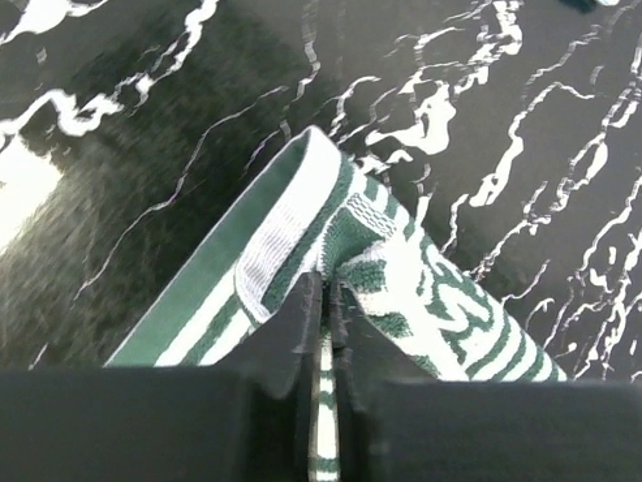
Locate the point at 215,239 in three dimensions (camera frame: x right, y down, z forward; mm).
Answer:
(-47, -1, 231)

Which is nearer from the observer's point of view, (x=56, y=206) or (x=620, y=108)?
(x=56, y=206)

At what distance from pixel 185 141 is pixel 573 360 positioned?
272 mm

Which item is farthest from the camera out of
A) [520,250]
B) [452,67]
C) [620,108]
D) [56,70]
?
[620,108]

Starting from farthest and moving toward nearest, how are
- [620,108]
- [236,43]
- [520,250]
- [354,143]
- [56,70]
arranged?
[620,108]
[520,250]
[354,143]
[236,43]
[56,70]

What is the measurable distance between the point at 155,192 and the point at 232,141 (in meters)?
0.04

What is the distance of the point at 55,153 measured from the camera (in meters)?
0.21

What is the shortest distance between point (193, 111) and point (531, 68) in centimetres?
20.3

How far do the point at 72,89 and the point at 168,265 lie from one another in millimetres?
82

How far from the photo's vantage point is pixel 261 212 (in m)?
0.24

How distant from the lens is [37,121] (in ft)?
0.67

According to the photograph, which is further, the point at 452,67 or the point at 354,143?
the point at 452,67

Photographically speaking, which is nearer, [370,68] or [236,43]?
[236,43]

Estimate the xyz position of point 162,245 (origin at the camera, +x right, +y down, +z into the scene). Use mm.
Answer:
(-70, 2, 224)

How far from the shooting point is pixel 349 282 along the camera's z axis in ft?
0.49

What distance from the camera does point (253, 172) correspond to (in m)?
0.24

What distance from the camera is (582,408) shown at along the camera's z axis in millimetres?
33

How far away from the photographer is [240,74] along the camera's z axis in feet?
0.76

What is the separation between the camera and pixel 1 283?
202 mm

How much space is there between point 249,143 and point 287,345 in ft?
0.52

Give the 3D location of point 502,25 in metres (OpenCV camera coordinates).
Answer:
(0.105, -0.125, 0.287)

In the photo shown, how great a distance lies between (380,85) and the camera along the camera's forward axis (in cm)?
26.0

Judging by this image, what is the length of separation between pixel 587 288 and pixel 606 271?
2.0 centimetres
